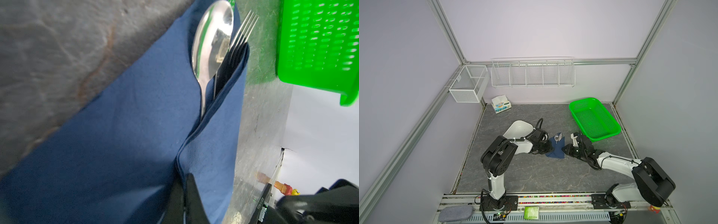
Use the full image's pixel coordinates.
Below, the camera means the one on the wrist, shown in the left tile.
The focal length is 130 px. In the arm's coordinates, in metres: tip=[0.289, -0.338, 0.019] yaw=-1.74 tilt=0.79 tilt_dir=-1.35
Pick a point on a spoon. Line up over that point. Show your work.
Spoon: pixel (212, 44)
Going straight down, the gripper lands at: (180, 182)
Error right in the image ≈ 0.014 m
Error up in the image ≈ 0.090 m
Image right, in the arm's axes = (cos(yaw), sin(yaw)) = (cos(-1.74), sin(-1.74)) = (-0.168, -0.986)
Image up, in the arm's axes = (-sin(yaw), cos(yaw)) = (0.986, -0.168)
Move = error right × image right + error up × image up = 0.014 × (-0.168, -0.986) + 0.090 × (0.986, -0.168) = (0.086, -0.029) m
Target = tip + move = (0.289, -0.338) + (0.086, -0.029) = (0.375, -0.367) m
Length of the move = √(0.086² + (-0.029)²) = 0.091 m
Lined up to begin with (within 0.02 m)? 0.091 ≥ 0.02, so no
